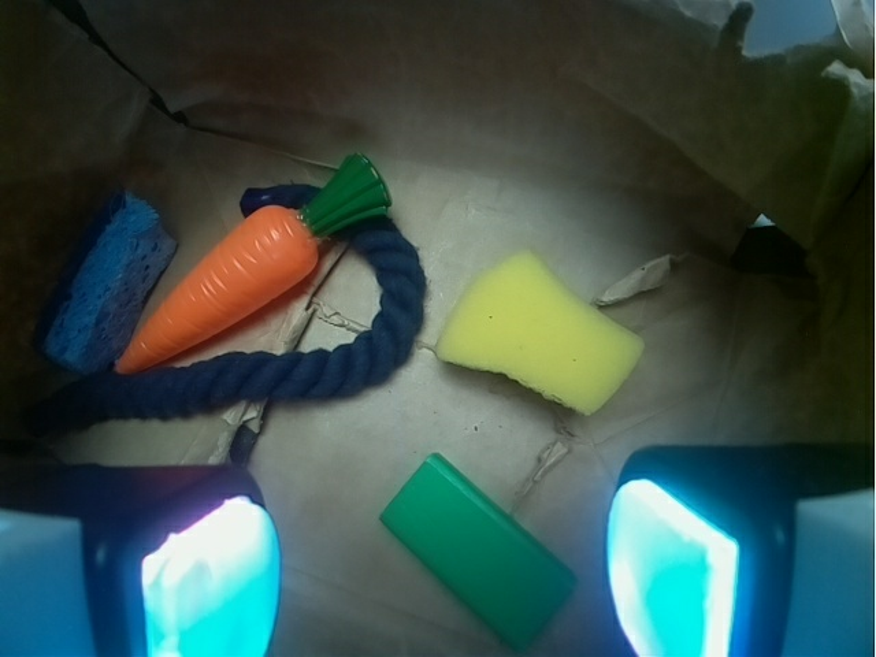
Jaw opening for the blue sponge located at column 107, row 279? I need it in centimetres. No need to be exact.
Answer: 3 cm.
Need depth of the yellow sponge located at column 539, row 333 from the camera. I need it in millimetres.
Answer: 134 mm.
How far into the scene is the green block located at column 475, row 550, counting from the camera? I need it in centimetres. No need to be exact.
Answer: 14 cm.
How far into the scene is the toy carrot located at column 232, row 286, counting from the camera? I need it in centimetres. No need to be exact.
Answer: 16 cm.
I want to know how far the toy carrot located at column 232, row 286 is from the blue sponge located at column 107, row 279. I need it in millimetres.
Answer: 50 mm.
